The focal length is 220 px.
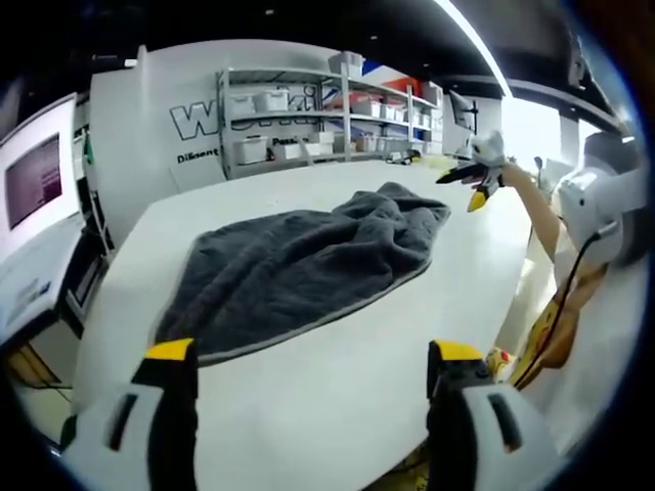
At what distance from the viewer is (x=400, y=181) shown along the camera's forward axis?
0.82 meters

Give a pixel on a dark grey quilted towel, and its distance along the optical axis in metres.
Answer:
(297, 271), 0.284 metres

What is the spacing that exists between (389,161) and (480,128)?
5.26 m

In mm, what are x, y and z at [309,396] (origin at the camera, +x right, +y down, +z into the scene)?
(-11, 127, 145)

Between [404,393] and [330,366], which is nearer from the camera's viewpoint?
[404,393]

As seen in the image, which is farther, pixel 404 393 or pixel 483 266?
pixel 483 266

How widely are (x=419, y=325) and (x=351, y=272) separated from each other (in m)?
0.11

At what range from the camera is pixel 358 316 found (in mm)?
226

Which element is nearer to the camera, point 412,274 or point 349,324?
point 349,324

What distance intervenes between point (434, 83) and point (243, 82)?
493.7 centimetres

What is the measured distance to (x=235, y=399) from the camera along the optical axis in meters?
0.14

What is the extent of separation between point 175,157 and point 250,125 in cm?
111.6

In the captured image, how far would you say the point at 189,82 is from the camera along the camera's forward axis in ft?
5.81

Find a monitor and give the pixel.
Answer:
(36, 184)

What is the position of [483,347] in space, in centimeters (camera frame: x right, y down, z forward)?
(17.1, 11.0, 15.9)

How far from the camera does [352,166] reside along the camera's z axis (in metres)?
1.20

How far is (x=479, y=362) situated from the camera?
6.6 cm

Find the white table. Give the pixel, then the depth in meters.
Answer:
(338, 389), 0.150 meters

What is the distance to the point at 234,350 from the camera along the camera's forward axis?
0.18 m

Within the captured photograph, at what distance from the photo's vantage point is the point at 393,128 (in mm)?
3951
